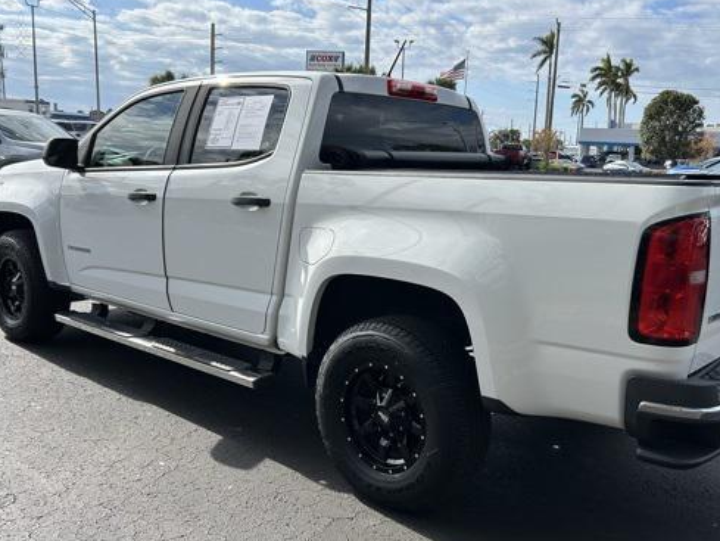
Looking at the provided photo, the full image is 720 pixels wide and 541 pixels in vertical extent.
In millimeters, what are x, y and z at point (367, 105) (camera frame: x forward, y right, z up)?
(3951, 40, 880)

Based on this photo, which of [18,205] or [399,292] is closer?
[399,292]

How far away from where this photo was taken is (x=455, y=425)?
2.97m

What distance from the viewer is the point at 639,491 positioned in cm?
358

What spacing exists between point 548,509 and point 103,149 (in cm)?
349

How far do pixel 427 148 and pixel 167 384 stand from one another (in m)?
2.33

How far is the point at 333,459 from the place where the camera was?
3.46 metres

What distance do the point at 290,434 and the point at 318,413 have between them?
824 millimetres

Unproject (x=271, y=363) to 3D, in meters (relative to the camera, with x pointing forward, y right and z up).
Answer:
(3.82, -0.45, -0.48)

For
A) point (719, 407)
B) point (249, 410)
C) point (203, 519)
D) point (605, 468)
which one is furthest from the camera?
point (249, 410)

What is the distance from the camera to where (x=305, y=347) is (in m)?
3.54

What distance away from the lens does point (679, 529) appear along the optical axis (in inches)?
127

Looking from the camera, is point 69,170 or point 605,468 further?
point 69,170

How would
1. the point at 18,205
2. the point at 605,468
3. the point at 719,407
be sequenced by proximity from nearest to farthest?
the point at 719,407
the point at 605,468
the point at 18,205

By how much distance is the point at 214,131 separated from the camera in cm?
413

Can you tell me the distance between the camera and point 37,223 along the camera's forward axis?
5242mm

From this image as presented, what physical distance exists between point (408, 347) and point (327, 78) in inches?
58.8

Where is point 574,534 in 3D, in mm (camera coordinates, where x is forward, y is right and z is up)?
(3173, 932, -1143)

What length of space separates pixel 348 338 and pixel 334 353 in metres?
0.10

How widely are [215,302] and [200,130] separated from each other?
3.25ft

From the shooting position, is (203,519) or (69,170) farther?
(69,170)

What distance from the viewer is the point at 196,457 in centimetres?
387

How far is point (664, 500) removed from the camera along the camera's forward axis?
3.49 meters
